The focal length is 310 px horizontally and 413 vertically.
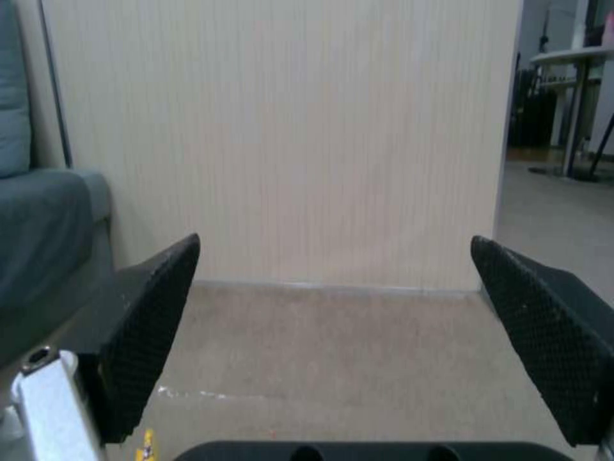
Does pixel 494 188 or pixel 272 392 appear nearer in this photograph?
pixel 272 392

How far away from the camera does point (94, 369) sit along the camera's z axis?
0.228 feet

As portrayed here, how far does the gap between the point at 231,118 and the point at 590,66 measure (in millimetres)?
3403

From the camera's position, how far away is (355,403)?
62.0 cm

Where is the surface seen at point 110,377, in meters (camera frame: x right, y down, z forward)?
(-0.046, 0.026, 0.072)

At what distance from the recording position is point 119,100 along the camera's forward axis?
949 millimetres

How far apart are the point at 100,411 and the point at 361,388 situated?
644 mm

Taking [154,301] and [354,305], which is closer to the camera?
[154,301]

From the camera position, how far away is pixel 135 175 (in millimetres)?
1001

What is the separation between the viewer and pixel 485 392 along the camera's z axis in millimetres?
637

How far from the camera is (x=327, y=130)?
912 millimetres

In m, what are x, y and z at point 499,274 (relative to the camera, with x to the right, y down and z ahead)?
(0.066, 0.012, 0.106)

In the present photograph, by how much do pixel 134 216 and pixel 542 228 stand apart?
5.853ft

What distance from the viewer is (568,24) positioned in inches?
189.31

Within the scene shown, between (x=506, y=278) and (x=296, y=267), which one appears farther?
(x=296, y=267)

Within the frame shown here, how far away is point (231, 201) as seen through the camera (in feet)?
3.25

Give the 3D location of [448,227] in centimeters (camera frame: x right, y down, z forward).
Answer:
(43.1, -0.4, 94.5)

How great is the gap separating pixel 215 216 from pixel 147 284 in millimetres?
954

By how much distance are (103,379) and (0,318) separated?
0.88m

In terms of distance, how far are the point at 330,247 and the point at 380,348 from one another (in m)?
0.31

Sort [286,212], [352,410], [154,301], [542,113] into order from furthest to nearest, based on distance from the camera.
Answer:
[542,113], [286,212], [352,410], [154,301]

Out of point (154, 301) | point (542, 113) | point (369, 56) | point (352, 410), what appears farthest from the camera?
point (542, 113)

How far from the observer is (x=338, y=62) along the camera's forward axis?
0.86m
